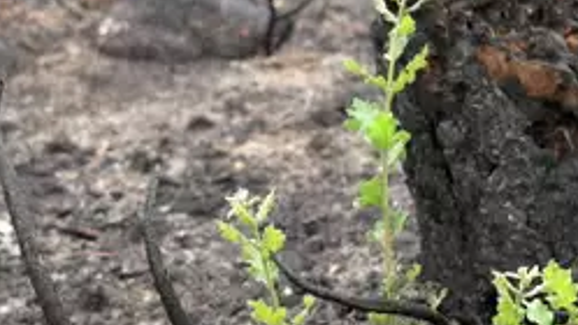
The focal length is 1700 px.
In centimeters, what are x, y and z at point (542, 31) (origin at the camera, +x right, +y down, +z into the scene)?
(45, -23, 299)

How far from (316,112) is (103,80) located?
0.80 meters

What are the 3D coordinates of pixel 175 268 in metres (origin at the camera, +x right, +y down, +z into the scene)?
(-0.27, 0.25, 4.02)

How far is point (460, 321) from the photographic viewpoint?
3.10m

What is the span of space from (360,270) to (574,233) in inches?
42.5

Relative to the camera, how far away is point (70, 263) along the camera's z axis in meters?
4.17

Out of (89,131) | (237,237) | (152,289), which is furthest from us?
(89,131)

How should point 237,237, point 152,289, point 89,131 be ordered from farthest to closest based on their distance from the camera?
point 89,131 → point 152,289 → point 237,237

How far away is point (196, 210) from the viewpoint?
4376 mm

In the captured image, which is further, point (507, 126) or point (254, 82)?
point (254, 82)

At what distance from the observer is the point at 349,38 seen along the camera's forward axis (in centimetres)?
569

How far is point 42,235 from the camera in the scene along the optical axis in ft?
14.3

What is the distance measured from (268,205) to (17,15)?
3.47 meters

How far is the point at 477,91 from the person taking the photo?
2.96 meters

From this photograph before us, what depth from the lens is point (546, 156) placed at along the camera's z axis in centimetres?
291

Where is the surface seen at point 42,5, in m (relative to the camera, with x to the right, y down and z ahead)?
(-0.87, -0.55, 6.14)

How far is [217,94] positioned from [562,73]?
2.39 meters

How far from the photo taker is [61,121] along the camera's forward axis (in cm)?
510

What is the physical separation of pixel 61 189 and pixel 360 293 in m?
1.18

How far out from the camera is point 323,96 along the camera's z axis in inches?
201

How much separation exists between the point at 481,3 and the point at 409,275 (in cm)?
49

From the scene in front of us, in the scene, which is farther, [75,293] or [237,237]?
[75,293]

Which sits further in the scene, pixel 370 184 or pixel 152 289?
pixel 152 289
